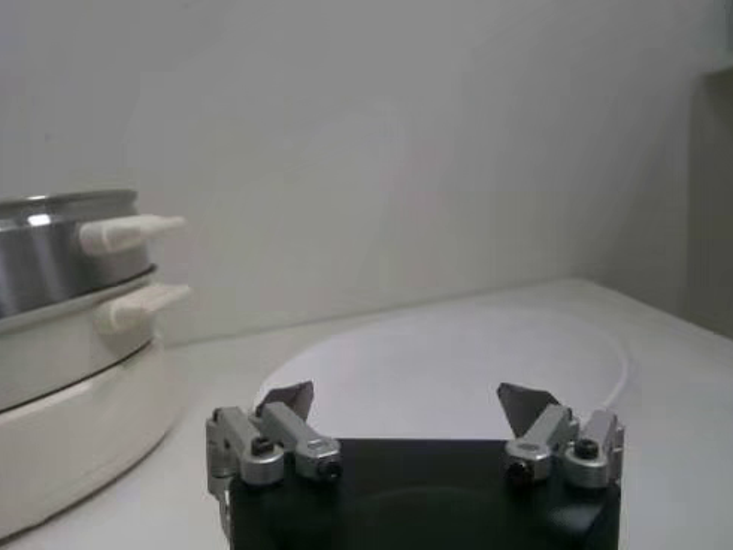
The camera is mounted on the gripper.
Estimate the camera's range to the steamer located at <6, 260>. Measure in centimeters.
The depth is 32.7 cm.
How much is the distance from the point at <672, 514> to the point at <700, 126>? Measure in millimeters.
My estimate is 714 mm.
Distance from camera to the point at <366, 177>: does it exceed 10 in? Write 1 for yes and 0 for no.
1
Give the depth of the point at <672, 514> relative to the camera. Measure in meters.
Close to 0.261 m.
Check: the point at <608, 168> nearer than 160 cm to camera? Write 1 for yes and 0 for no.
1
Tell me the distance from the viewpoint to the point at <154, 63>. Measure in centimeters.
The point at <154, 63> sits about 66.5 cm away.
